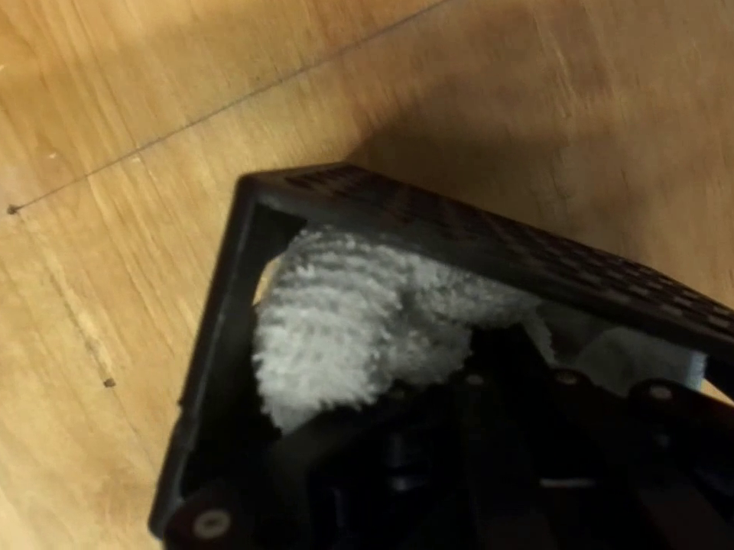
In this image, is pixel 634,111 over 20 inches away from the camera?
Nope.
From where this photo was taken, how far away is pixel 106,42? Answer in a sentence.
From the viewpoint of this photo, pixel 106,42 is 229 millimetres away.
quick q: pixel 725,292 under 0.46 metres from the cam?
Yep.
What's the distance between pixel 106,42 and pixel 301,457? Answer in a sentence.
The straight-line distance between pixel 106,42 and pixel 301,457 is 203 millimetres.
